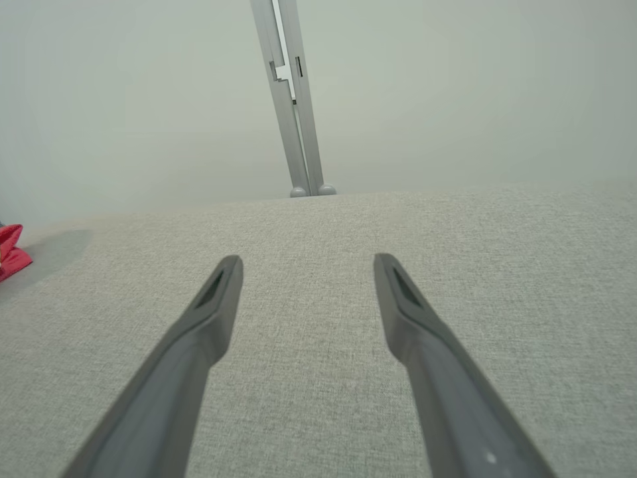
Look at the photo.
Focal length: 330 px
Tell me whether the spot at [338, 415] is closer to the camera than the grey post at [306, 111].
yes
If I'm looking through this camera, how far away is the spot at [365, 165], in m?
0.713
Taking depth into account, what's the distance between the grey post at [306, 111] and the spot at [533, 115], in m?
0.418
Of the spot at [363, 312] and the spot at [533, 115], which sits deeper in the scene?
spot at [533, 115]
How far is the spot at [28, 428] from me, looking through this camera, in m?
0.192
Compute the depth of the spot at [186, 61] in camera coordinates. (in m)
0.636
